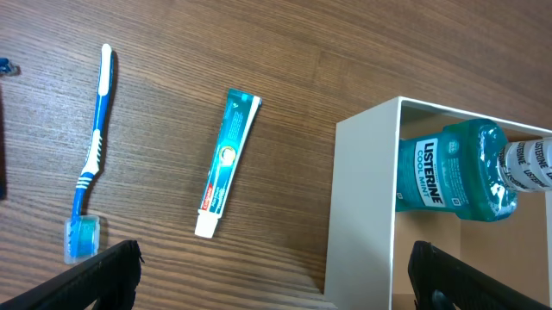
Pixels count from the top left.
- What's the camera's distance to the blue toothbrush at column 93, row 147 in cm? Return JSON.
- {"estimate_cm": 23.5}
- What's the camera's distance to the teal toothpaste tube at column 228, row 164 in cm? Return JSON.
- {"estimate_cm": 25.7}
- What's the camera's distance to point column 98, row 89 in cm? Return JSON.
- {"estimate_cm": 24.0}
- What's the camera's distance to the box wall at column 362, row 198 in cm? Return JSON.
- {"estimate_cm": 24.2}
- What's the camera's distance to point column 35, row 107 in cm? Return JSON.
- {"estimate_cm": 23.4}
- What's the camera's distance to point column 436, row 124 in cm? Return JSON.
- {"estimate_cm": 27.0}
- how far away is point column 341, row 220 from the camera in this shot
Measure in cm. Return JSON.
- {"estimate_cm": 27.4}
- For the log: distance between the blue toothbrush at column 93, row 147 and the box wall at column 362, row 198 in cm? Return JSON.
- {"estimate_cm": 23.3}
